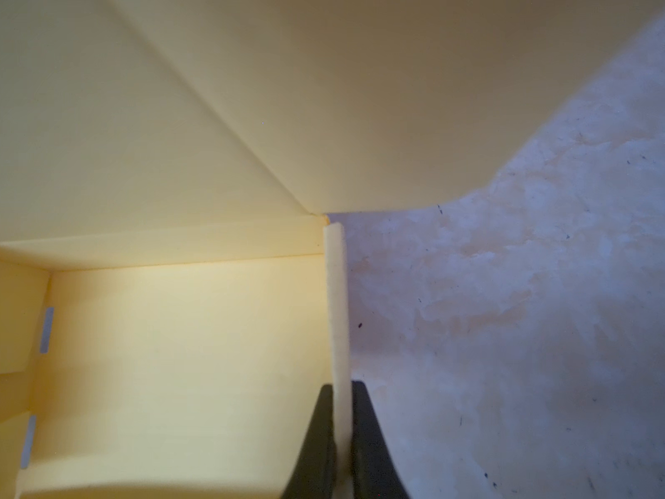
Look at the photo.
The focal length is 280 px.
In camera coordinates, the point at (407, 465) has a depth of 17.5cm.
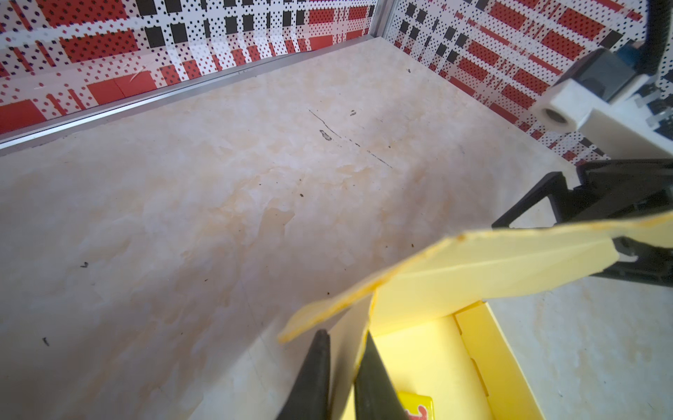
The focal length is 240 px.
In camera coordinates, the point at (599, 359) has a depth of 25.2cm.
